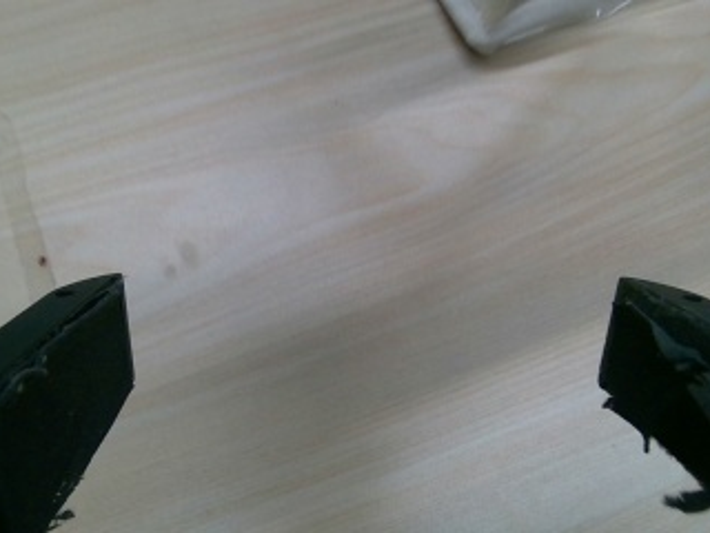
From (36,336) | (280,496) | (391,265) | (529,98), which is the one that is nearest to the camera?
(36,336)

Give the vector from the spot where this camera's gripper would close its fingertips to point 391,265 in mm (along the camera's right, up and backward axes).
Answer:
(11, 8, -61)

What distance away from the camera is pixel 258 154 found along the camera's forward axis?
0.595 ft

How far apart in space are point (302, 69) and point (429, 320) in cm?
11.0

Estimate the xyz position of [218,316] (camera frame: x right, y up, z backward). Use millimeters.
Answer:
(-48, -17, -166)

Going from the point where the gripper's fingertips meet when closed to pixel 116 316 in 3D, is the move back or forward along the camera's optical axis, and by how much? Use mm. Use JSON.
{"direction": "back", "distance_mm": 30}

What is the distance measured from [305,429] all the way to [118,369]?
0.087 metres

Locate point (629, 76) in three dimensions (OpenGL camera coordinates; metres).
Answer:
(0.111, 0.077, -0.202)

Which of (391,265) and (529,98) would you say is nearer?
(391,265)

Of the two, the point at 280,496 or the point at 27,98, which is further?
the point at 27,98

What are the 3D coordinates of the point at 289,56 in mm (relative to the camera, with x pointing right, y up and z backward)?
(-27, 85, -193)

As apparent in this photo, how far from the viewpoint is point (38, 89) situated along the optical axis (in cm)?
18.1

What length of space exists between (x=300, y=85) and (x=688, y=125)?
0.155 m

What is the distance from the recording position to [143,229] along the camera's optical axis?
0.561 feet

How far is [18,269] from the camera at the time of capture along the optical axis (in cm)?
16.4

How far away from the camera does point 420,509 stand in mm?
156

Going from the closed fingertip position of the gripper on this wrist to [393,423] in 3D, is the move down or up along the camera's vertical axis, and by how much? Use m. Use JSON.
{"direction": "down", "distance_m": 0.045}

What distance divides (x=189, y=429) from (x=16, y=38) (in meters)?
0.171

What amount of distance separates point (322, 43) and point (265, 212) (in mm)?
76

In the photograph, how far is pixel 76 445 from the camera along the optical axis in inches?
2.82

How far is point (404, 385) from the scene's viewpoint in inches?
6.52

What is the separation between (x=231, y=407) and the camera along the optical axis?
0.521 ft

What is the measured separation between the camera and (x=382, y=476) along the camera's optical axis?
0.518 feet

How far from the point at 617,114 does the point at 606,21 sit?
44mm

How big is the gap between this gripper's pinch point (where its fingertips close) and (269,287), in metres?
0.064

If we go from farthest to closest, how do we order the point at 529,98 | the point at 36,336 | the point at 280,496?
the point at 529,98
the point at 280,496
the point at 36,336
